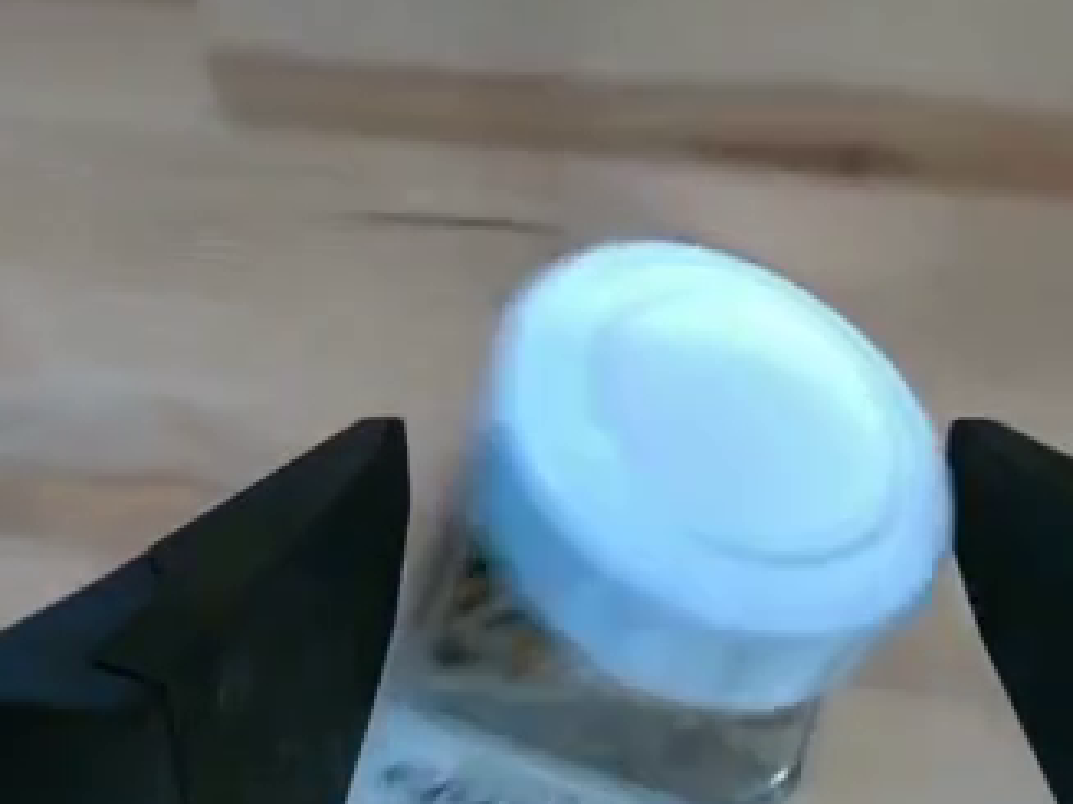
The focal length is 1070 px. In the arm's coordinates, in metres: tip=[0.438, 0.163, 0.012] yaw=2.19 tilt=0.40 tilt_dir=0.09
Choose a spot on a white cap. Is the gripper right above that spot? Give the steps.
White cap: at (713, 487)
Where the gripper would land: (685, 462)
Error right in the image ≈ 0.004 m
Error up in the image ≈ 0.008 m, ignoring height (the point only appears below the landing spot because of the viewpoint)
Image right, in the arm's axes = (cos(yaw), sin(yaw)) = (cos(2.19), sin(2.19)) = (-0.580, 0.814)
Image up, in the arm's axes = (-sin(yaw), cos(yaw)) = (-0.814, -0.580)
Move = error right × image right + error up × image up = 0.004 × (-0.580, 0.814) + 0.008 × (-0.814, -0.580) = (-0.009, -0.001) m
Target = tip + move = (0.438, 0.163) + (-0.009, -0.001) = (0.429, 0.162) m
Distance to move = √((-0.009)² + (-0.001)²) = 0.009 m
Lined up (within 0.02 m)? 0.009 < 0.02, so yes
